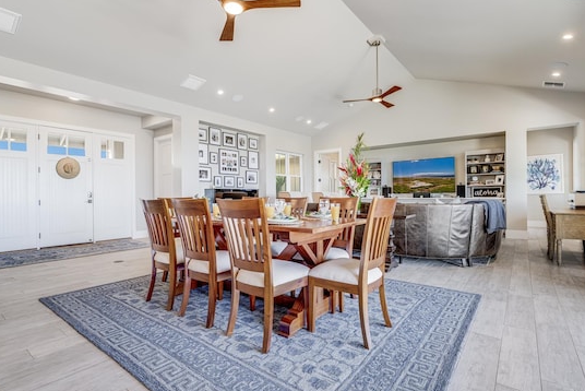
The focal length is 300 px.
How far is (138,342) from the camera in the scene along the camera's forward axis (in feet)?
6.78

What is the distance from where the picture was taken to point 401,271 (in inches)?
150

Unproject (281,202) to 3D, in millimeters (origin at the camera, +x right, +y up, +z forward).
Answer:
(-102, -64, 2751)

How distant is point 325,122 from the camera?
883 centimetres

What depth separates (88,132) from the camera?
646 centimetres

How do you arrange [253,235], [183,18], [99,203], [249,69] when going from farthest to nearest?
1. [99,203]
2. [249,69]
3. [183,18]
4. [253,235]

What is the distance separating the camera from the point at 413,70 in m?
6.74

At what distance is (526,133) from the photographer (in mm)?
6816

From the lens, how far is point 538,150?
7248mm

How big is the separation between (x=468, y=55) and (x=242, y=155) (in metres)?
5.11

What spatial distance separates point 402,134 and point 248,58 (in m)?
4.56

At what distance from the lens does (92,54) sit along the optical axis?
4.26 meters

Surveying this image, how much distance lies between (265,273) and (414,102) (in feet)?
23.6

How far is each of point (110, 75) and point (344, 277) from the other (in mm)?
4892

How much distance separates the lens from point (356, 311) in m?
2.49

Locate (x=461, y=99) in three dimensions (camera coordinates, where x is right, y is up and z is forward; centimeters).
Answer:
(396, 224, 691)

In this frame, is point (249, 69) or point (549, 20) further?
point (249, 69)

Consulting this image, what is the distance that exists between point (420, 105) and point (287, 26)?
436 centimetres

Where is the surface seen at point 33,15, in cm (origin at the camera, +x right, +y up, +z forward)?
(-297, 206, 354)

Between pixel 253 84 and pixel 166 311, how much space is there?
15.4ft

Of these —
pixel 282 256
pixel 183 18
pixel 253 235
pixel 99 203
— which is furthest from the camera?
pixel 99 203

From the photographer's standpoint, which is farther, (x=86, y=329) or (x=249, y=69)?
(x=249, y=69)

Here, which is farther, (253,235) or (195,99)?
(195,99)
